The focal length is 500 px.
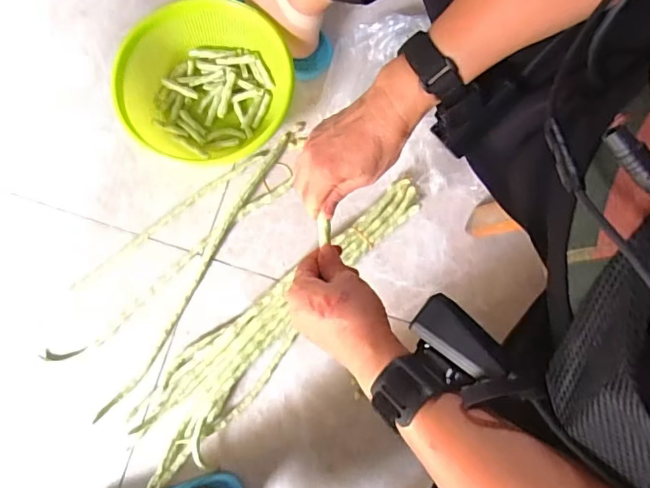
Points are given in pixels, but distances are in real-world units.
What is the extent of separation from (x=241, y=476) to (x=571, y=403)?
482 mm

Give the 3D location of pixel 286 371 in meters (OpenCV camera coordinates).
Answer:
(-0.054, 0.173, 0.691)

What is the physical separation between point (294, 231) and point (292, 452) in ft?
0.971

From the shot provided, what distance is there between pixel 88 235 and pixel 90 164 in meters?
0.108

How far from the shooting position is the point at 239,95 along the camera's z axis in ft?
2.368

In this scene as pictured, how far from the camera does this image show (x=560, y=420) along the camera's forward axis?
1.034 feet

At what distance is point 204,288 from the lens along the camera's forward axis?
2.336 feet

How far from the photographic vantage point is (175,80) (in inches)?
27.93

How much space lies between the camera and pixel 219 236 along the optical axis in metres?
0.698

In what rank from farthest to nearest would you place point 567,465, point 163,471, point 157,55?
point 157,55 > point 163,471 > point 567,465

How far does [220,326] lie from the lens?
701mm

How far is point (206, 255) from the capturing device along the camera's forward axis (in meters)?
0.695

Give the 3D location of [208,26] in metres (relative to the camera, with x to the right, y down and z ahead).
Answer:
(-0.167, -0.312, 0.698)

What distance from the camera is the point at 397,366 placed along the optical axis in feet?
1.141

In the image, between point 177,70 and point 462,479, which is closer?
point 462,479

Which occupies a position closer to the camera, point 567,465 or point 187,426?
point 567,465

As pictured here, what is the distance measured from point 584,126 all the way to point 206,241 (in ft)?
1.638

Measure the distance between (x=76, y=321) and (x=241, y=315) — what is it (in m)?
0.231

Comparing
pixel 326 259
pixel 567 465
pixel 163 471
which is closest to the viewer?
pixel 567 465

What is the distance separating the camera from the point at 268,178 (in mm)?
730

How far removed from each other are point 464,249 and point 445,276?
49mm

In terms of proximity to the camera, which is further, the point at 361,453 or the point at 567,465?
the point at 361,453

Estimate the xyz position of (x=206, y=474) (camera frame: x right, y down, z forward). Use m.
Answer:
(-0.153, 0.296, 0.655)
